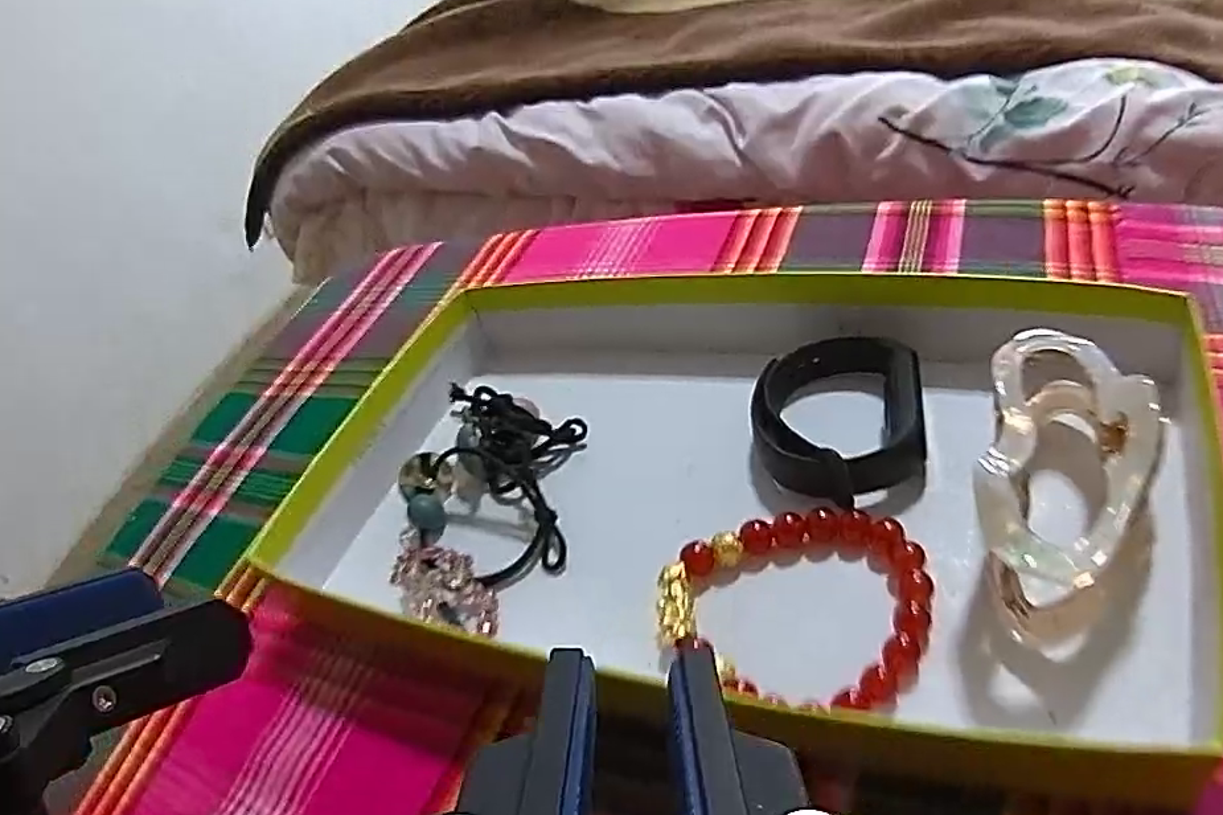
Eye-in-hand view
If the black wristband gets towed away from the middle of the image, which side goes first, right or left?
[a] left [b] right
[b] right
After flipping this image so top swaps with bottom, is the black wristband on the right or left?
[a] left [b] right
[b] right
